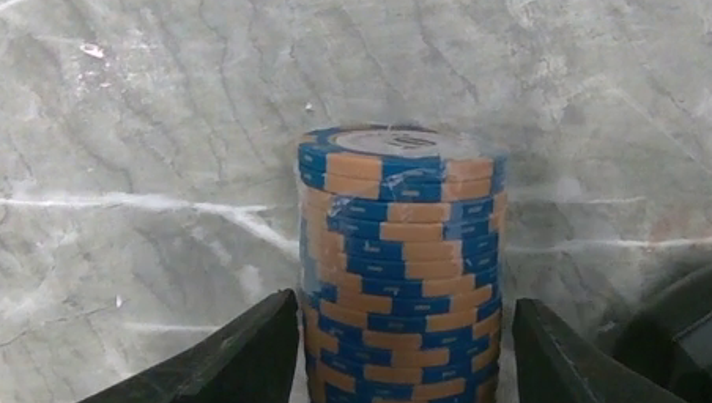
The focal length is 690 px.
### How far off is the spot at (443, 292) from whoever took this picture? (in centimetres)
It's roughly 11.7 centimetres from the lens.

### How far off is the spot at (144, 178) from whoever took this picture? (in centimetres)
It's roughly 15.4 centimetres from the lens.

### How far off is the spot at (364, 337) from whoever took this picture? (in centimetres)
It's roughly 11.9 centimetres from the lens.

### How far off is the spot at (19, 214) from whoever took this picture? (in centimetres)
It's roughly 15.7 centimetres from the lens.

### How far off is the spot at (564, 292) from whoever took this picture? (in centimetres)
It's roughly 15.6 centimetres from the lens.

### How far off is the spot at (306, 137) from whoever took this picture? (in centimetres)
It's roughly 12.7 centimetres from the lens.

